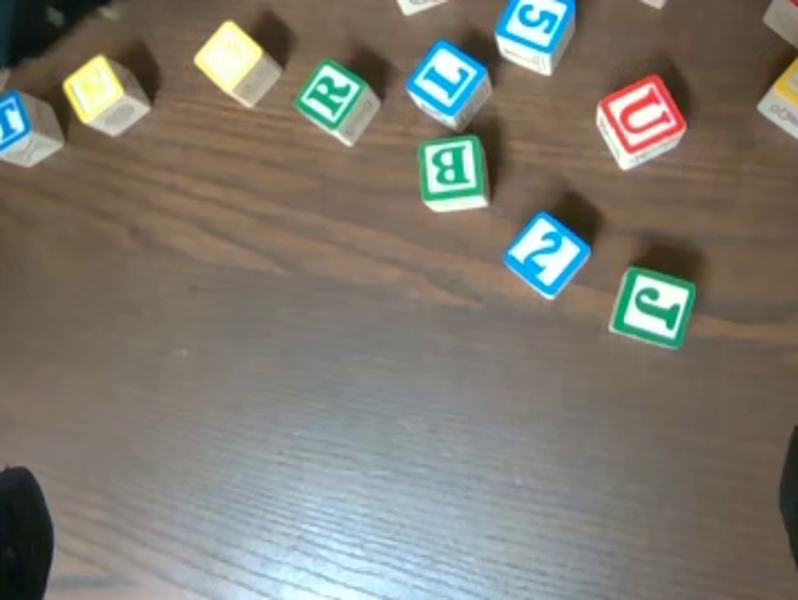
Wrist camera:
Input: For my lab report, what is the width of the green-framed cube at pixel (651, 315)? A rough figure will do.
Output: 3cm, roughly.
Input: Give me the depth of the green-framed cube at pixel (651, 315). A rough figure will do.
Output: 32cm or so.
